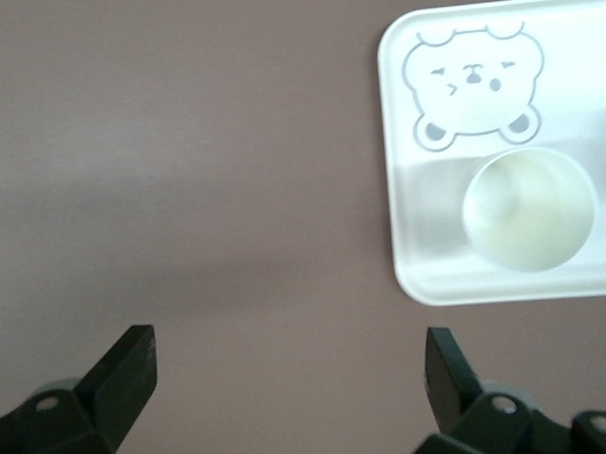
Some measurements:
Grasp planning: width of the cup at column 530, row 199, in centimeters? 9.1 cm
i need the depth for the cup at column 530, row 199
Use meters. 0.347 m
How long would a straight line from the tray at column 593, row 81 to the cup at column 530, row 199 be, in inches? 3.9 in
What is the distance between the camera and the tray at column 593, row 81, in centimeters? 33.6 cm
